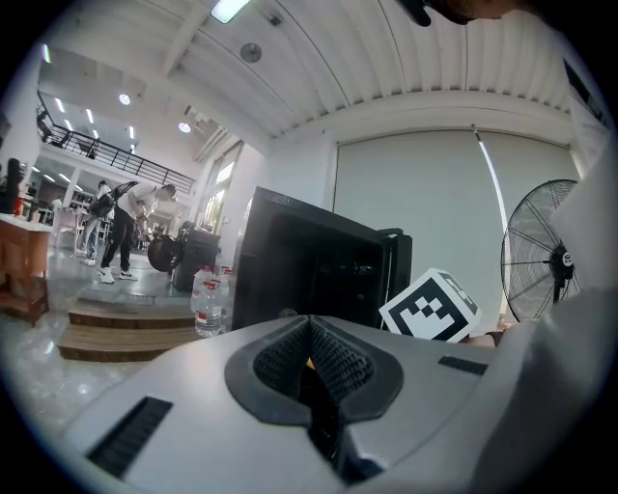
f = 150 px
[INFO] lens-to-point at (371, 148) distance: 1.61 m.
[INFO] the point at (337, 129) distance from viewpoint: 1.70 m.
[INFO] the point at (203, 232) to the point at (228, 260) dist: 0.73 m.
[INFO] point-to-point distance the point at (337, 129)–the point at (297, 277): 2.10 m.
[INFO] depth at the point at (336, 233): 0.33 m.
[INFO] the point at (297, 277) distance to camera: 0.61 m.
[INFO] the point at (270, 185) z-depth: 2.13 m.
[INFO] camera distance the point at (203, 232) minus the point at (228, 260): -0.55 m.
